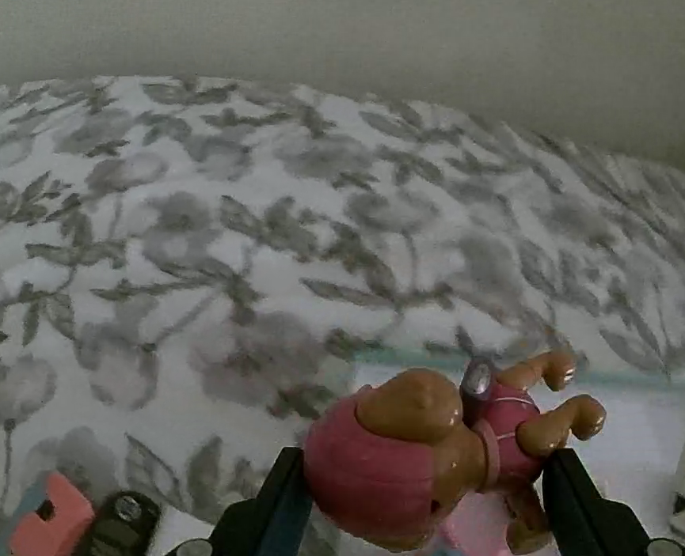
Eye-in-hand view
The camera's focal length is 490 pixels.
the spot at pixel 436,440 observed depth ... 9.5 cm
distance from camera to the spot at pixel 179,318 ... 27.4 cm
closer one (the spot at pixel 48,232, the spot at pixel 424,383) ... the spot at pixel 424,383
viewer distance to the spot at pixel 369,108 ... 43.3 cm
